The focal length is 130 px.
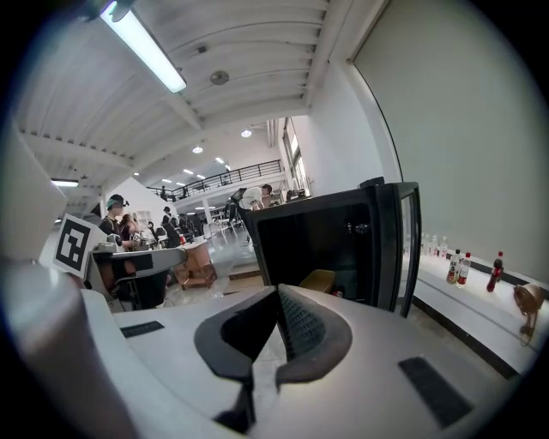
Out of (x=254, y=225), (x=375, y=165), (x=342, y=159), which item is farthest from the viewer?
(x=342, y=159)

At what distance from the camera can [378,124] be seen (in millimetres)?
980

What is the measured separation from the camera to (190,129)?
2.088 meters

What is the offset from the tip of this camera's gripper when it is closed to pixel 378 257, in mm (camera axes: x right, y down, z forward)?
(277, 47, 174)

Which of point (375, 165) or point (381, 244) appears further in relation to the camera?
point (375, 165)

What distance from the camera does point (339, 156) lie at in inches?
71.75

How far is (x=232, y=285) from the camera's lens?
6.251 ft

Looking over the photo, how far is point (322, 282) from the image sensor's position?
51.9 centimetres

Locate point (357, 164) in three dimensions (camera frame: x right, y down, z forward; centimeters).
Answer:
(106.3, -72.7, 145.5)

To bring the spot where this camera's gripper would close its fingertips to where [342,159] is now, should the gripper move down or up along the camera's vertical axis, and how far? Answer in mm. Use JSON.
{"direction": "up", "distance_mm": 969}

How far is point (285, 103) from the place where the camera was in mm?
2145

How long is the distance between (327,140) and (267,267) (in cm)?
241.4

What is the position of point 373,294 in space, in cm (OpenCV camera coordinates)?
(29.0, 22.3, 29.9)

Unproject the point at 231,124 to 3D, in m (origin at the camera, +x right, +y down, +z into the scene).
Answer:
(-0.909, -1.936, 2.213)

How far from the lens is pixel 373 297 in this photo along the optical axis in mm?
299

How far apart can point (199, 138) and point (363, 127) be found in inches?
115.38

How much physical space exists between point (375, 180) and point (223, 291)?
228.4 cm

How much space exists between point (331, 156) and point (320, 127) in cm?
65.5

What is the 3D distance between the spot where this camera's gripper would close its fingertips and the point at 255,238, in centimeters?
33.5

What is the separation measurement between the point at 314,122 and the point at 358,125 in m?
1.378

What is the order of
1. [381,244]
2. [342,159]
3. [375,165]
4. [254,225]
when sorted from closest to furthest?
[381,244] < [254,225] < [375,165] < [342,159]

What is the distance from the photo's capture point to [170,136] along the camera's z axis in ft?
6.800

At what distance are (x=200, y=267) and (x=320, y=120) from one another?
3.458m

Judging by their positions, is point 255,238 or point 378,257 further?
point 255,238

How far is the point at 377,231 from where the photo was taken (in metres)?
0.276

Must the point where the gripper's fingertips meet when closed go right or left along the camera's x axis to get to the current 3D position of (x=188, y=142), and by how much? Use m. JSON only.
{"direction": "left", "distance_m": 1.860}

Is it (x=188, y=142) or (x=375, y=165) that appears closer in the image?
(x=375, y=165)
